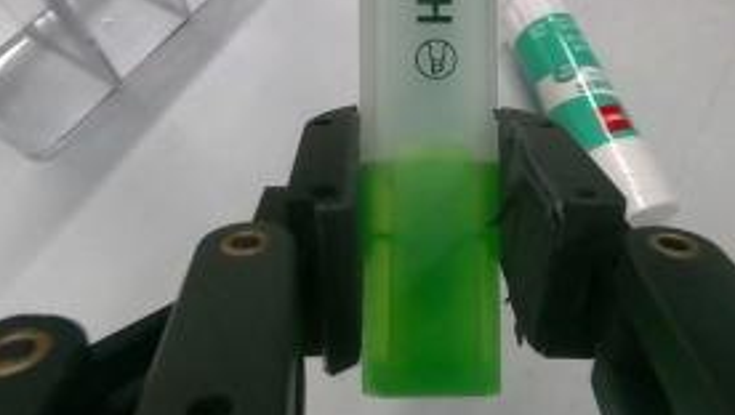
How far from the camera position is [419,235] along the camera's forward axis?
9.2 cm

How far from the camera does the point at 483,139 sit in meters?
0.094

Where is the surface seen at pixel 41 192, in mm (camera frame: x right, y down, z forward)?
(-118, -5, 211)

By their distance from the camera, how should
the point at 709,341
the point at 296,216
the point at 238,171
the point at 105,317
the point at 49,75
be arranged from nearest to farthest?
the point at 709,341 → the point at 296,216 → the point at 105,317 → the point at 238,171 → the point at 49,75

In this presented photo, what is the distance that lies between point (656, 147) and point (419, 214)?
0.154 meters

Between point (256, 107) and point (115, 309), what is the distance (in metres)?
0.089

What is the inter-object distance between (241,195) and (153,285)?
4.2 centimetres

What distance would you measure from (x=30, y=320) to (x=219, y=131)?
159 mm

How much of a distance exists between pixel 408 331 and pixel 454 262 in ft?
0.043

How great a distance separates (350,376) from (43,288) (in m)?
0.107

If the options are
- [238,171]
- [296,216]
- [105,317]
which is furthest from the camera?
[238,171]

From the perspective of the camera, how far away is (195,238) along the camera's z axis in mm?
200

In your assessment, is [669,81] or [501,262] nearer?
[501,262]

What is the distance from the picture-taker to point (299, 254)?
0.081m

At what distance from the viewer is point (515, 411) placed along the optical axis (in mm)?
169

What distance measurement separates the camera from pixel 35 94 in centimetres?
22.8

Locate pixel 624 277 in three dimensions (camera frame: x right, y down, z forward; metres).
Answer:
(0.034, 0.009, 0.076)

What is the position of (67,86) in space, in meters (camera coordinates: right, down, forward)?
(-0.117, -0.048, 0.229)

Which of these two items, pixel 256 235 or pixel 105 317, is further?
pixel 105 317

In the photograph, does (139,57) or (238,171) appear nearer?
(238,171)

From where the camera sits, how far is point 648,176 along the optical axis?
176 mm

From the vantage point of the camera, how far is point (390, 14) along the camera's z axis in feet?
0.304

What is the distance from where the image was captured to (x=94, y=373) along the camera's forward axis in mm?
66
